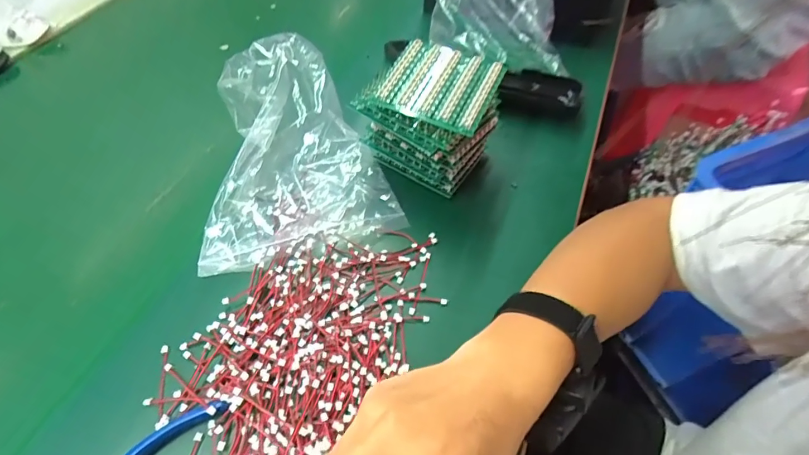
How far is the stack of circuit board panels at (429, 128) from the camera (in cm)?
37.9
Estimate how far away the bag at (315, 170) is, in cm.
38.9
